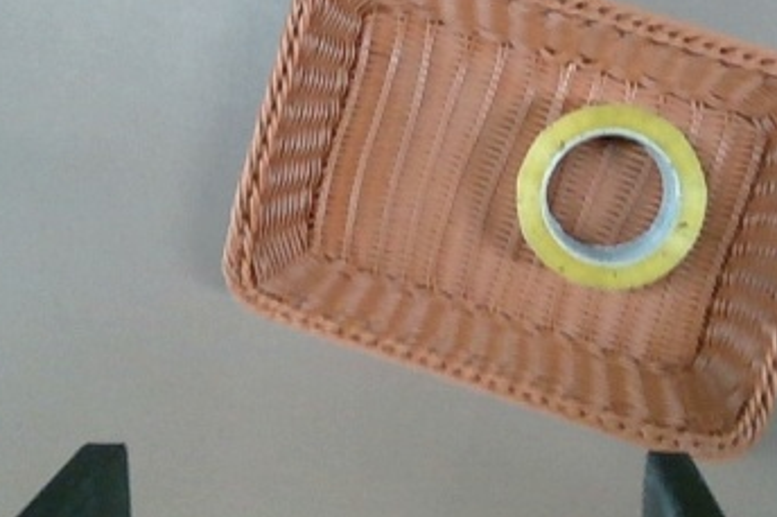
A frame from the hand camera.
[request] What is wider in real life, the woven brown basket @ (428, 62) or the tape?
[reply] The woven brown basket
[request] Horizontal position check: is the tape right or left of the woven brown basket @ (428, 62) in the image?
[reply] Right
[request] To land on the tape, should the woven brown basket @ (428, 62) move up or down on screen?
[reply] Down
